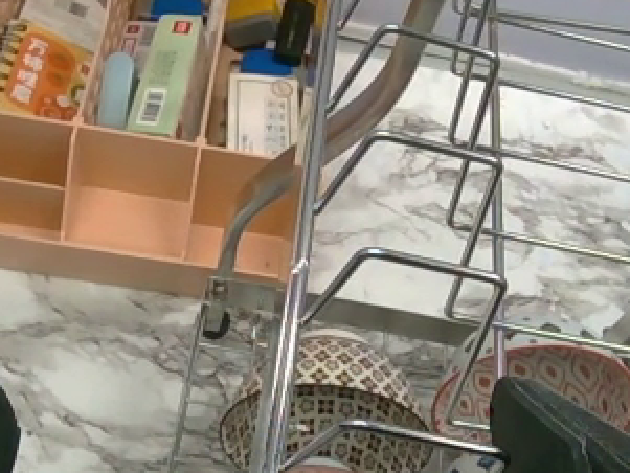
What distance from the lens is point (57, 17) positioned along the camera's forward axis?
65.9 centimetres

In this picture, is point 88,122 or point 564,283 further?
point 564,283

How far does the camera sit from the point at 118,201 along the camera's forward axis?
1.877 feet

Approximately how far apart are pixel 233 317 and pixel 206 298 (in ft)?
0.183

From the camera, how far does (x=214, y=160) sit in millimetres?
542

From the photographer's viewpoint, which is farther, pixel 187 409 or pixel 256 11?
pixel 256 11

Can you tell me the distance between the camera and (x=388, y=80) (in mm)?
363

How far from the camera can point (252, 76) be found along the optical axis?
644mm

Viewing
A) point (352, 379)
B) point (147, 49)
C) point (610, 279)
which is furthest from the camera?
point (610, 279)

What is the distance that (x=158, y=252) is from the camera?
1.855 ft

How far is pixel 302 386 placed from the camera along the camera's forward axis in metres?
0.418

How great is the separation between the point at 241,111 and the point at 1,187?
18.9 cm

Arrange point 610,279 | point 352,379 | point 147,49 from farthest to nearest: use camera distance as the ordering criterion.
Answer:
1. point 610,279
2. point 147,49
3. point 352,379

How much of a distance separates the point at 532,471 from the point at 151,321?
45.8 cm

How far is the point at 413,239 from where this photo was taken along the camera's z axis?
64.2 cm

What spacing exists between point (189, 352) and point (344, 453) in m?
0.175

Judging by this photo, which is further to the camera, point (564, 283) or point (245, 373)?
point (564, 283)

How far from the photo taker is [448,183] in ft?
2.239

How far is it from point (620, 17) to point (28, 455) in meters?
0.617

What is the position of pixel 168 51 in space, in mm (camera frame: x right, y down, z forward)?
(-106, -133, 598)

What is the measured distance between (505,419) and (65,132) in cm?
44.3

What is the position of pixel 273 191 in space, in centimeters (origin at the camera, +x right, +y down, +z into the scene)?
(-2.2, -2.2, 42.3)

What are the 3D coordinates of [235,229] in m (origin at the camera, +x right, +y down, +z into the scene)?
(-0.045, -0.004, 0.458)
